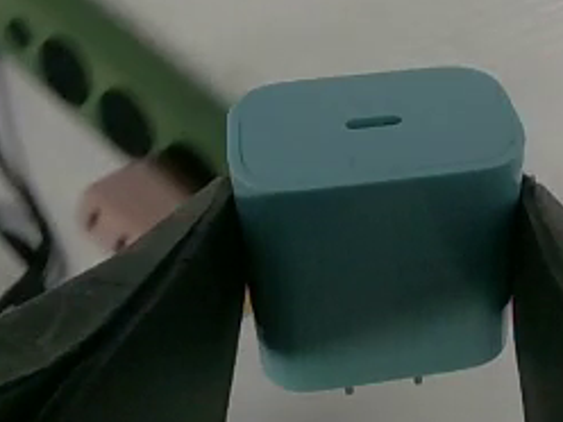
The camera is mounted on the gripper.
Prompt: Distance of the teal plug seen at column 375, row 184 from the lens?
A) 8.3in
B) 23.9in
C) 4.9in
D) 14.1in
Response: C

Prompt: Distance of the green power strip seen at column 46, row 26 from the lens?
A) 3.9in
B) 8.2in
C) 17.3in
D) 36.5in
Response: C

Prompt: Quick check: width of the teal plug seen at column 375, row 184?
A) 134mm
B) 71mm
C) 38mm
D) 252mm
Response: C

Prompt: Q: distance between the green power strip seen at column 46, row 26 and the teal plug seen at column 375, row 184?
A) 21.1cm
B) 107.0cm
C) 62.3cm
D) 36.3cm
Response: D

